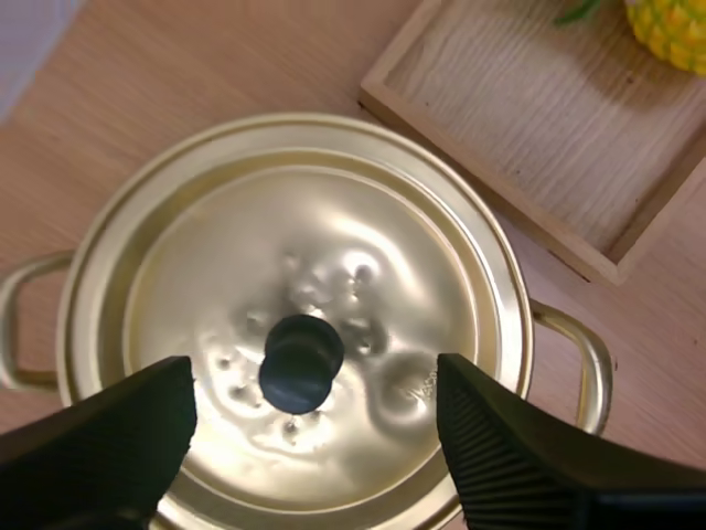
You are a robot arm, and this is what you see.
What depth would a depth sensor at the camera report for the black knob near (300, 362)? Answer: Approx. 130 mm
Tell me the distance from the camera to the surface at (513, 210). Answer: Approx. 213 mm
What distance is the surface at (238, 131) from the camera at? Answer: Approx. 150 mm
